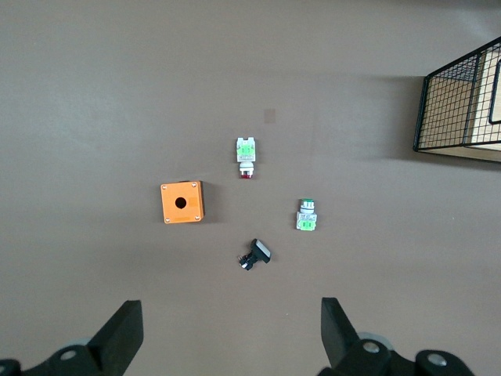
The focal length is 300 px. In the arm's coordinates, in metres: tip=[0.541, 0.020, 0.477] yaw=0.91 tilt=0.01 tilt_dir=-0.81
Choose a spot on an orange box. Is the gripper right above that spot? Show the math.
Orange box: pixel (182, 197)
Spot straight below the gripper: (248, 198)
Offset right in the picture ~ -0.127 m
Offset up in the picture ~ 0.012 m
Picture right, in the arm's axes = (cos(yaw), sin(yaw)) = (cos(0.91), sin(0.91)) = (0.614, 0.790)
Picture up, in the arm's axes = (-sin(yaw), cos(yaw)) = (-0.790, 0.614)
Move = offset right * picture right + offset up * picture up = -0.127 * (0.614, 0.790) + 0.012 * (-0.790, 0.614) = (-0.087, -0.093) m
Target = tip + move = (0.541, 0.020) + (-0.087, -0.093) = (0.454, -0.073) m
Length of the move = sqrt((-0.087)**2 + (-0.093)**2) = 0.127 m
Lined up (within 0.02 m)? 0.127 >= 0.02, so no
